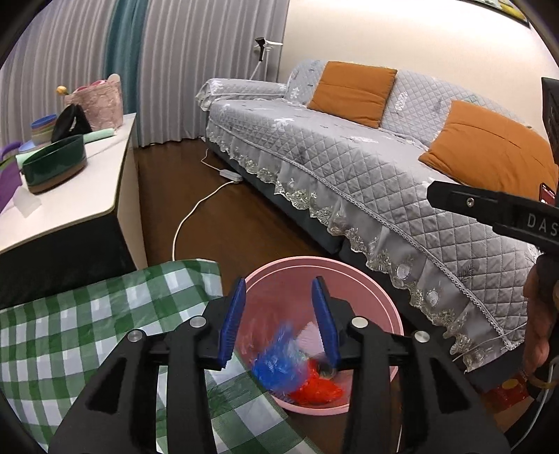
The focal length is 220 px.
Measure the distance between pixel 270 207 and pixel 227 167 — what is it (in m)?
0.512

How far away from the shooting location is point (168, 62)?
49.65 inches

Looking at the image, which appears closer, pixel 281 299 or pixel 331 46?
pixel 281 299

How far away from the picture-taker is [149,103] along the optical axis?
4.610 ft

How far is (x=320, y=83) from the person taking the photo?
45.00 inches

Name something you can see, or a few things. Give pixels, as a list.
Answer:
- green checked cloth [70, 332]

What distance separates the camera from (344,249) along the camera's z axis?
2.153ft

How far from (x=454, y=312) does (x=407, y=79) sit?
45.37 inches

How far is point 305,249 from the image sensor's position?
787 mm

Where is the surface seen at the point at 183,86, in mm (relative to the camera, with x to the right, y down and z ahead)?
(-865, -1270, 1484)

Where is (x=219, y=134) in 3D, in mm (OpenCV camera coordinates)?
(-367, -574, 1204)

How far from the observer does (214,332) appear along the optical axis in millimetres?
69

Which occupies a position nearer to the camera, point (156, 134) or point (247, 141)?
point (247, 141)

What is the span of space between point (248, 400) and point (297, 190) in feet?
2.102

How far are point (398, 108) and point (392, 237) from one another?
2.873 feet

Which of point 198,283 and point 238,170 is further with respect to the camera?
point 238,170

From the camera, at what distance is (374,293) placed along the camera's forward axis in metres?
0.316

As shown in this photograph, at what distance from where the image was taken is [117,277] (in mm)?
214
